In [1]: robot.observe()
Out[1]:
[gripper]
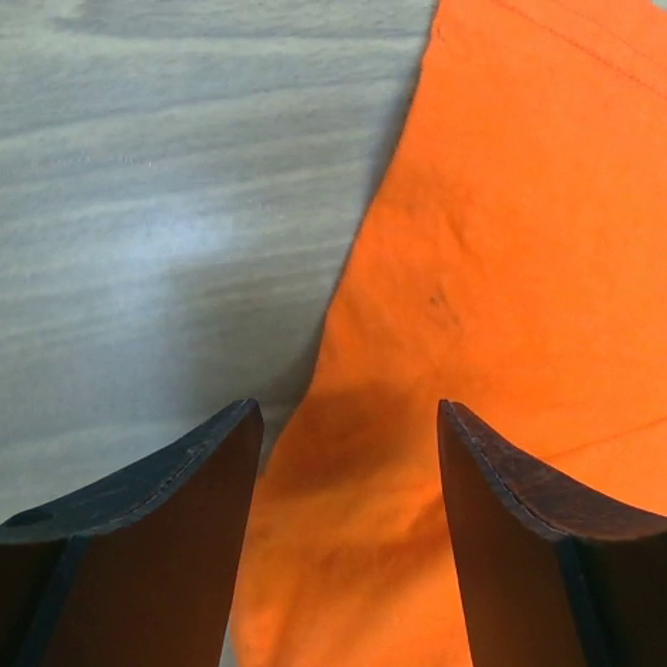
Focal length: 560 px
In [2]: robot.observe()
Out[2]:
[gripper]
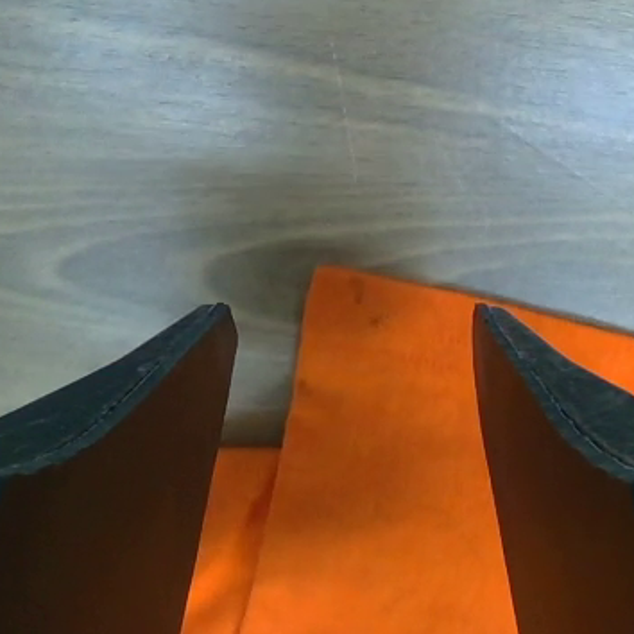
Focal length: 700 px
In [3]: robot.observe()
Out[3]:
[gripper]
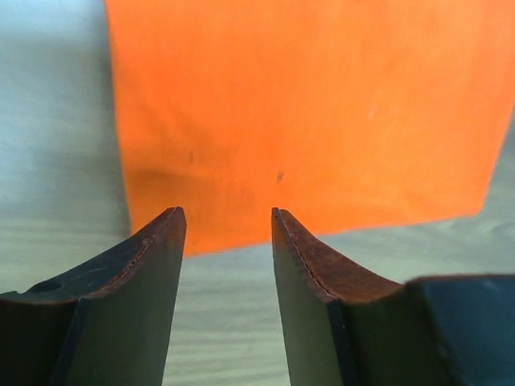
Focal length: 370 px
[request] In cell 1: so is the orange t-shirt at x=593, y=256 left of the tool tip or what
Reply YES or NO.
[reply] NO
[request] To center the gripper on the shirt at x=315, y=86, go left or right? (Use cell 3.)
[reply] right
